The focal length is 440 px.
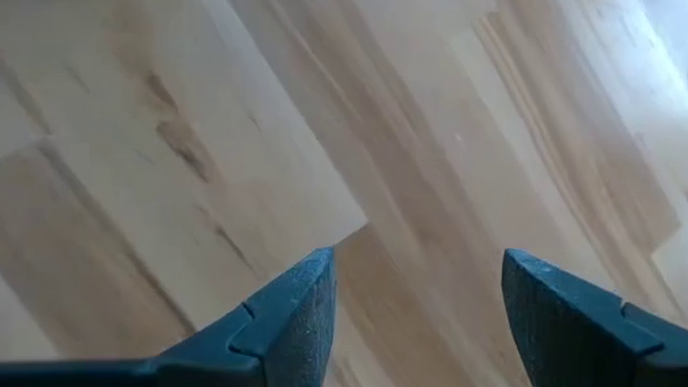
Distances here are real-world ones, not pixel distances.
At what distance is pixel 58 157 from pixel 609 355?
0.198 metres

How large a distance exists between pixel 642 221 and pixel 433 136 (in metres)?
0.140

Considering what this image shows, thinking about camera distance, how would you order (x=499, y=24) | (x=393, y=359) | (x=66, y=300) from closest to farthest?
(x=66, y=300) < (x=393, y=359) < (x=499, y=24)

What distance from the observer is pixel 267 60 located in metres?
0.204

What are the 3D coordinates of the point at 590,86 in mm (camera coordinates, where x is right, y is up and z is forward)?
(144, 62, 242)

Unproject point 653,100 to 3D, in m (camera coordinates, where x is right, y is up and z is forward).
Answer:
(0.191, 0.057, 0.252)

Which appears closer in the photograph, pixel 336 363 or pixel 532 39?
pixel 336 363

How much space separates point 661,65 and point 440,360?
0.227 metres

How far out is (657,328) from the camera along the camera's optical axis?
62 millimetres

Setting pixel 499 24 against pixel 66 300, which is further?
pixel 499 24

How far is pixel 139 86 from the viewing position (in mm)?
192

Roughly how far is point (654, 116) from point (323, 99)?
205mm

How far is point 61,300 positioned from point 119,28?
11.2cm

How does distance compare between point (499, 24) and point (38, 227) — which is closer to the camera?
point (38, 227)

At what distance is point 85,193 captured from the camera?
185 mm

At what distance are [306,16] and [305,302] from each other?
0.548ft

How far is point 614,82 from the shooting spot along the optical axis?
0.246 meters

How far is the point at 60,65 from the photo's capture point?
0.186 metres

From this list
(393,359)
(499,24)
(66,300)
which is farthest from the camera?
(499,24)

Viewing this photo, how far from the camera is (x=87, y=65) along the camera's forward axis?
18.8 cm

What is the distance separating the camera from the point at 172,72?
0.640ft

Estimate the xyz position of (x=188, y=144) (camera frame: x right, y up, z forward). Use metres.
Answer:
(-0.066, 0.021, 0.194)

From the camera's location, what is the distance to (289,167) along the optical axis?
202mm
